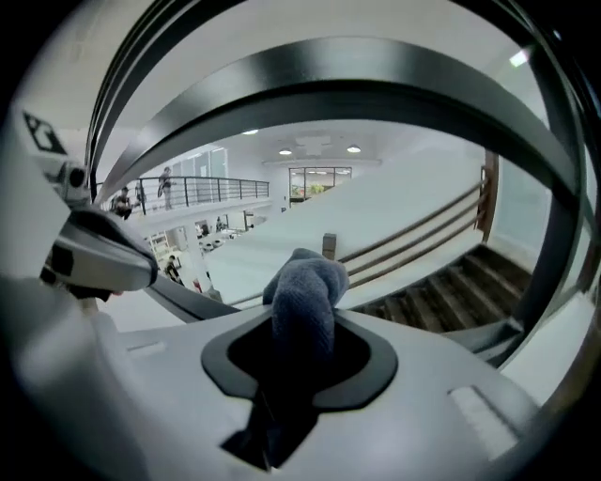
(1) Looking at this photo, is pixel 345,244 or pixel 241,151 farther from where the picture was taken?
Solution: pixel 241,151
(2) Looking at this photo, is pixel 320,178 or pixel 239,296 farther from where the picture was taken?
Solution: pixel 320,178
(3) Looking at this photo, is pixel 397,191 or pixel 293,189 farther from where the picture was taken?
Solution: pixel 293,189
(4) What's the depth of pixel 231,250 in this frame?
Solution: 6.6ft
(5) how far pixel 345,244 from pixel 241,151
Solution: 19.6ft
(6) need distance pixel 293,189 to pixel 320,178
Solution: 5.3ft
